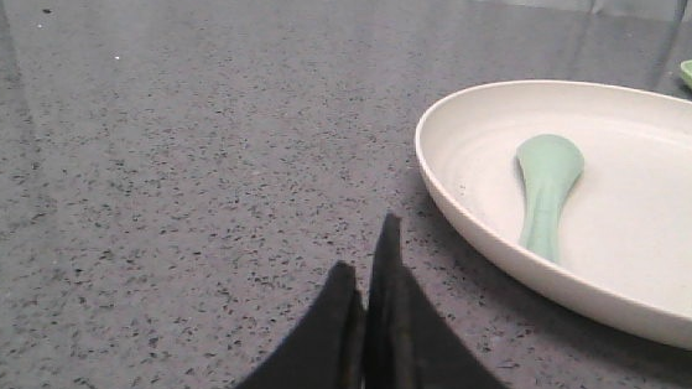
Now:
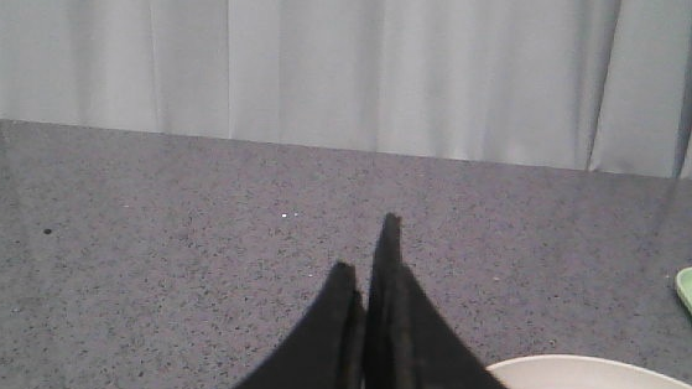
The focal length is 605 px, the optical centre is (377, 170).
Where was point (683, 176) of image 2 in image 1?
[685, 19]
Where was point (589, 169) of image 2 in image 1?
[593, 10]
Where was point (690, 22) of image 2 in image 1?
out of view
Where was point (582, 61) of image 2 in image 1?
out of view
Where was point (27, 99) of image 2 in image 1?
out of view
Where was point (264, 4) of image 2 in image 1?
out of view
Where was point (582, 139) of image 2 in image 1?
out of view
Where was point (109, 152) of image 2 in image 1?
out of view
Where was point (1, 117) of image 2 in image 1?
out of view
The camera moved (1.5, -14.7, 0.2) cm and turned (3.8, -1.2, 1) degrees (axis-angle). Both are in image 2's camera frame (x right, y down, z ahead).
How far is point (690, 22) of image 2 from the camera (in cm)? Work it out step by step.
Match in image 1: out of view, so can't triangulate
Estimated depth ≈ 67.0 cm
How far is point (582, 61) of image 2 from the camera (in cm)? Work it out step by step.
Match in image 1: out of view, so can't triangulate
Estimated depth ≈ 70.1 cm
